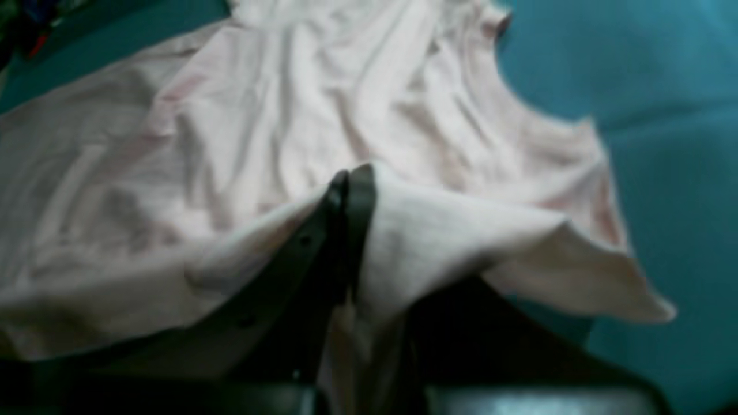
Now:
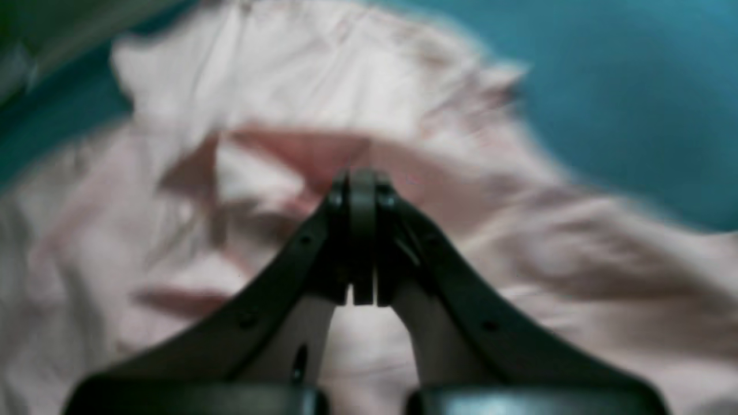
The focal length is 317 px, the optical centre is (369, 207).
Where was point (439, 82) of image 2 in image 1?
[454, 15]
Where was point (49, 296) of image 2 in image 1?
[167, 130]
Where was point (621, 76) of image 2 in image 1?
[580, 24]
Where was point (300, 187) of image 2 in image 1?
[342, 73]
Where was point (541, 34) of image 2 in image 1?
out of view
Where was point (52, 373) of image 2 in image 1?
[167, 170]
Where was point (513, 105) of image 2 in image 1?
[500, 37]
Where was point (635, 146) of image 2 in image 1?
[569, 70]
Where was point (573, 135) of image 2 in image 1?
[532, 59]
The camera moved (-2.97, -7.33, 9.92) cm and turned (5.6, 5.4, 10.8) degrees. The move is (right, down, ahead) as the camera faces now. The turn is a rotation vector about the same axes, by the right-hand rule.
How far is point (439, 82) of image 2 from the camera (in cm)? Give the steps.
Same point in image 1: (454, 15)
Lens distortion: small
Without the rotation = (454, 15) rotated by (-5.6, -5.4, -10.8) degrees = (387, 49)
Shift in x = 387 - 439 = -52 px
Pixels from centre = 387 - 369 = 18 px
Depth = (focal length * move right - pixels from centre * move ahead) / shift = (317 * (-2.97) - 18 * 9.92) / (-52) = (-941.49 - 178.56) / (-52) = -1120.05 / (-52) = 21.5 cm
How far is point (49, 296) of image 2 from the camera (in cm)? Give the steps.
Same point in image 1: (167, 130)
Lens distortion: small
Without the rotation = (167, 130) rotated by (-5.6, -5.4, -10.8) degrees = (117, 202)
Shift in y = 202 - 296 = -94 px
Pixels from centre = 202 - 207 = -5 px
Depth = (focal length * move down - pixels from centre * move ahead) / shift = (317 * (-7.33) - (-5) * 9.92) / (-94) = (-2323.61 - (-49.6)) / (-94) = -2274.01 / (-94) = 24.2 cm
